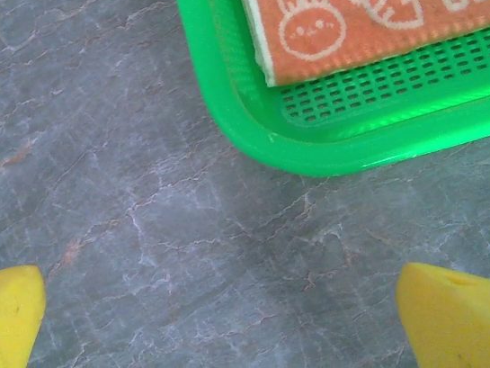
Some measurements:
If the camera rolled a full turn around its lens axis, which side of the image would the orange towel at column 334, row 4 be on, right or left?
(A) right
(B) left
A
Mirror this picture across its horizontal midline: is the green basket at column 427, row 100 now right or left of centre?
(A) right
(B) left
A
